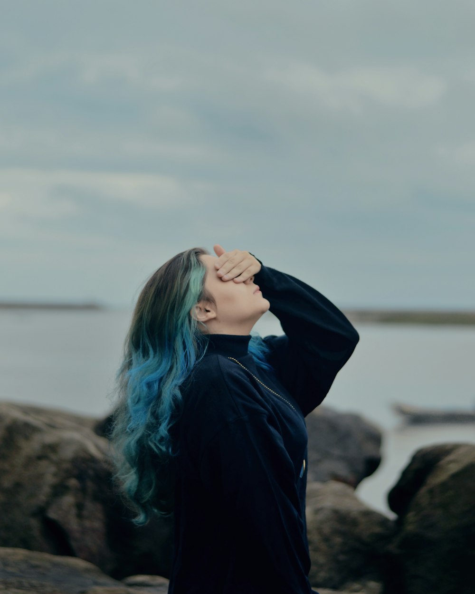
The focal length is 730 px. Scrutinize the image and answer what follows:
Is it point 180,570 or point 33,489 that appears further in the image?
point 33,489

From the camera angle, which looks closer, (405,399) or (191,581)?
(191,581)

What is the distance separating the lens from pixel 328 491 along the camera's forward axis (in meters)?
5.14

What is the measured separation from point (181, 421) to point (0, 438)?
2.44 m

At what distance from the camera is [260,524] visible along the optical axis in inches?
89.0

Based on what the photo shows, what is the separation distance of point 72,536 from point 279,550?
7.77 feet

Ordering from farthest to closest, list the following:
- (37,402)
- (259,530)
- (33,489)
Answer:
(37,402) > (33,489) > (259,530)

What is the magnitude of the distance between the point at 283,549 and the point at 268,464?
26cm

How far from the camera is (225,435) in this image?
2297 mm

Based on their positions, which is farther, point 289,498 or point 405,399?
point 405,399

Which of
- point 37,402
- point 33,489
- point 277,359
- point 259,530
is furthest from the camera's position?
point 37,402

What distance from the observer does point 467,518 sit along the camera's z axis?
3953 mm

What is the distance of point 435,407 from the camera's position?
1580 cm

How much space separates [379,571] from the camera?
14.8 ft

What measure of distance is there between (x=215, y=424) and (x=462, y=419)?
1332cm

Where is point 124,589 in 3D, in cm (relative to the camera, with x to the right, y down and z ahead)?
(-52, 135, 338)

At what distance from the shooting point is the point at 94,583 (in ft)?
11.5

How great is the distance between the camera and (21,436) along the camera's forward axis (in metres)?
4.50

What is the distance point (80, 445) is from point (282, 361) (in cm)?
200

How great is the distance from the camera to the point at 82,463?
14.5 ft

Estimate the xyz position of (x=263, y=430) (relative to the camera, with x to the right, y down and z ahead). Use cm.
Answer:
(8, 42, 232)

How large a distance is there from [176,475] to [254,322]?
61 centimetres

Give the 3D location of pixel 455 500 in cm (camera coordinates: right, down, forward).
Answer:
(119, 111, 400)
